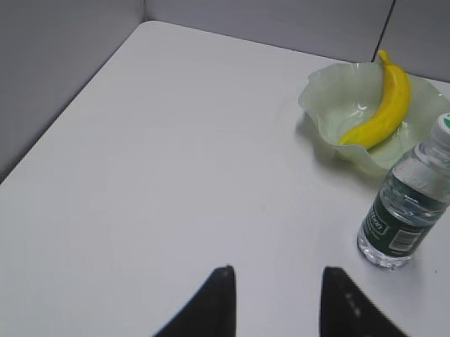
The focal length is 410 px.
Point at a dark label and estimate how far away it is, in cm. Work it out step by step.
Location: (396, 238)
Opposite edges: (367, 216), (417, 245)
Size in the image = √((417 - 367)² + (245 - 216)²) = 58 px
Physical size ≈ 5.3 cm
Depth = focal length · physical size / size in the image = 410 · 5.3 / 58 = 37.5 cm
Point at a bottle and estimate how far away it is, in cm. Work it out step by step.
Location: (418, 188)
Opposite edges: (390, 171), (445, 208)
Size in the image = √((445 - 390)² + (208 - 171)²) = 66 px
Physical size ≈ 5.5 cm
Depth = focal length · physical size / size in the image = 410 · 5.5 / 66 = 34.2 cm
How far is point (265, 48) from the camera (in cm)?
70.2
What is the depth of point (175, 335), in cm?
8.1
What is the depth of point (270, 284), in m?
0.396
